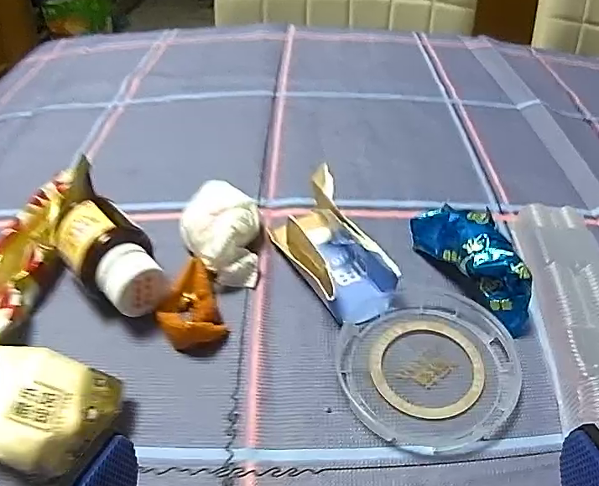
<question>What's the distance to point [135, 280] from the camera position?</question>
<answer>9.4 inches</answer>
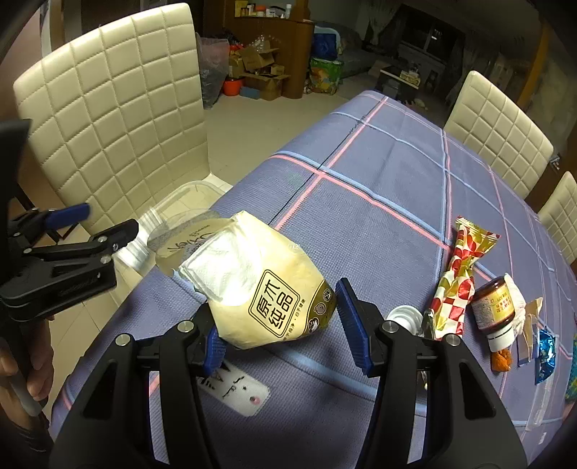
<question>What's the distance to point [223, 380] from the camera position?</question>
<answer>4.4 inches</answer>
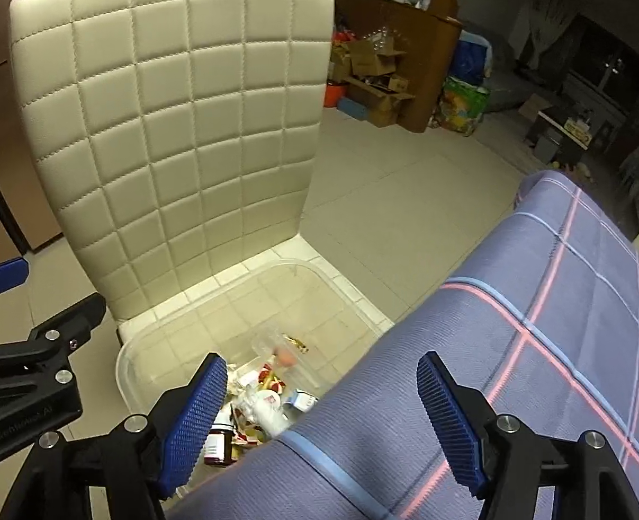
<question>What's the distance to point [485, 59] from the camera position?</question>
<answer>77.2 inches</answer>
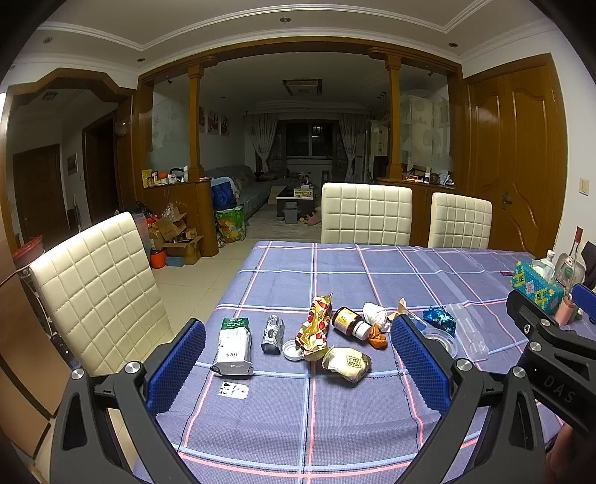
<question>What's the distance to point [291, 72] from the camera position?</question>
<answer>109.9 inches</answer>
